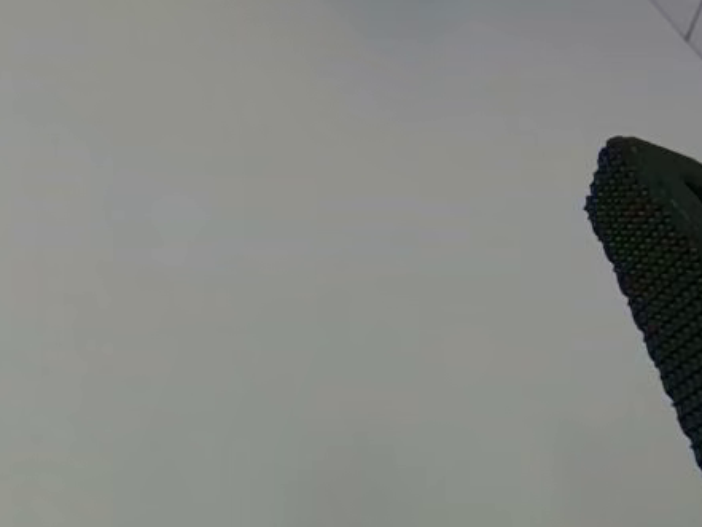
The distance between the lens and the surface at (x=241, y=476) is 10 inches.
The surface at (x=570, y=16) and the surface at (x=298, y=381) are 11 inches apart.
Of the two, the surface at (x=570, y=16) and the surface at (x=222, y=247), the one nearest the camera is the surface at (x=222, y=247).
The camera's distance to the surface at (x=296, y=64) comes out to 17 inches.
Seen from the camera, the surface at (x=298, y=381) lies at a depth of 11 inches.
